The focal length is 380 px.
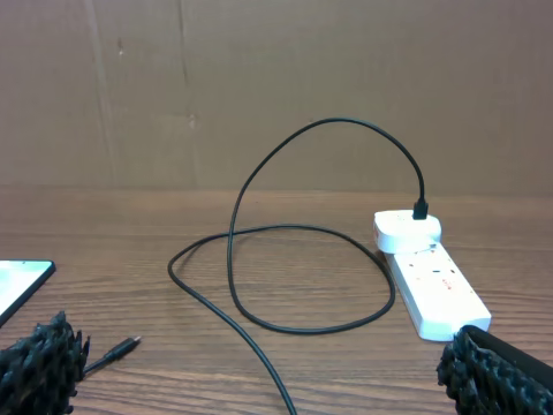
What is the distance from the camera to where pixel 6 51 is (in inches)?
22.40

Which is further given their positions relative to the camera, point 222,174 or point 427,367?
point 222,174

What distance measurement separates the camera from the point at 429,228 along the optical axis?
1.330 ft

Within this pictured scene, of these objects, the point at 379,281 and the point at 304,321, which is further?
the point at 379,281

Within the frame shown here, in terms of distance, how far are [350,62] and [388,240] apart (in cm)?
27.6

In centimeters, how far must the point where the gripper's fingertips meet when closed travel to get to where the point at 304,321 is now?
27.3

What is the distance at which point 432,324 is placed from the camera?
0.326m

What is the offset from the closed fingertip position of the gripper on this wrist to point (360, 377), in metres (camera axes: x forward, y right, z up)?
(0.204, 0.068, -0.101)

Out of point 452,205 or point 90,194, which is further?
point 90,194

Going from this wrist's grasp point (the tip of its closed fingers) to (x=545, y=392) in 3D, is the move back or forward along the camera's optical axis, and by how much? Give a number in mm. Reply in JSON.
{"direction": "back", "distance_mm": 29}

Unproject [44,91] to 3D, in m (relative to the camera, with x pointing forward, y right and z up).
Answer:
(0.591, -0.372, 0.186)

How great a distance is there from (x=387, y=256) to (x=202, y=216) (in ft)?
0.882

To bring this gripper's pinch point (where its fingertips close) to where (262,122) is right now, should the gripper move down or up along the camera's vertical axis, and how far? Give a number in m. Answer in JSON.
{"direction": "up", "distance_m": 0.167}

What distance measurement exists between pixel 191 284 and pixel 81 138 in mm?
374

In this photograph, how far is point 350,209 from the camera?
22.10 inches

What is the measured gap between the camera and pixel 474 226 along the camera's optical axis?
1.669 ft

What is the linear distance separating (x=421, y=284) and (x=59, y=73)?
597 mm

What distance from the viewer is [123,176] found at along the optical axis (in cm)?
64.5

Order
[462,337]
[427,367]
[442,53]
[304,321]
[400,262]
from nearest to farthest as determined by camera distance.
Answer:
1. [462,337]
2. [427,367]
3. [304,321]
4. [400,262]
5. [442,53]

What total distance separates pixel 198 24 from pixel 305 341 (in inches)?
17.72

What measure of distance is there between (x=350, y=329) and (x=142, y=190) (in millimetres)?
441

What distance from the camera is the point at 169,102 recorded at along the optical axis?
583 millimetres

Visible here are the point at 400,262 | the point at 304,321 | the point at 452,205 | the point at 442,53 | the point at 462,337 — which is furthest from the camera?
the point at 452,205

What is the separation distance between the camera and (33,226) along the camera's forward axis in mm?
531

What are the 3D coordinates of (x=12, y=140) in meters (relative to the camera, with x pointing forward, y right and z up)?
(0.632, -0.454, 0.116)

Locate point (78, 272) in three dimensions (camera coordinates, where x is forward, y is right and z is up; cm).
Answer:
(42.9, -22.9, -7.5)

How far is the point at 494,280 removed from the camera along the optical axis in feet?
1.321
